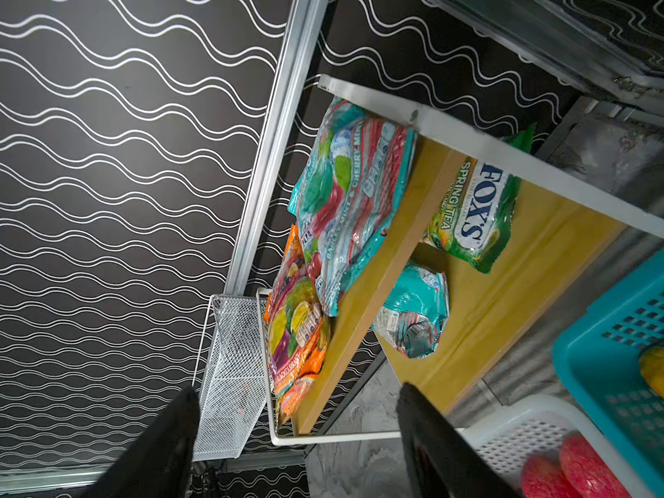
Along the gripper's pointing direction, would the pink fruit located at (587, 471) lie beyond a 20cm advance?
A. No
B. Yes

A

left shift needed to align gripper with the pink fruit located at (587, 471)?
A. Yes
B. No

B

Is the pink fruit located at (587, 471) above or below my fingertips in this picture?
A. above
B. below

B

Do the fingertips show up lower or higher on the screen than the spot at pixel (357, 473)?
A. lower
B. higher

B

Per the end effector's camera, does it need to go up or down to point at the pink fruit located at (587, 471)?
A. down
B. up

A

